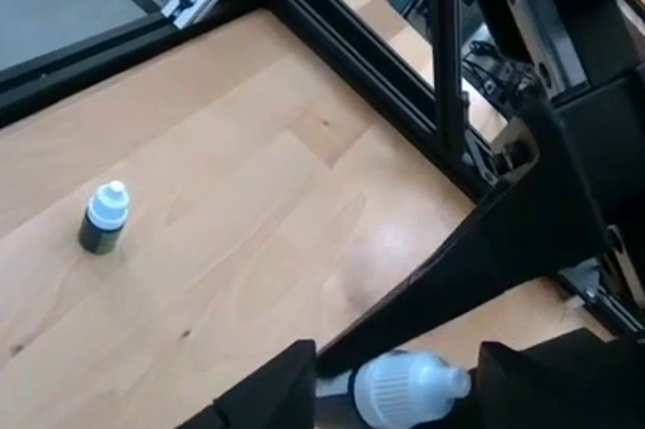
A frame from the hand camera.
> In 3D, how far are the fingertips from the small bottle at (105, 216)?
Around 19.4 centimeters
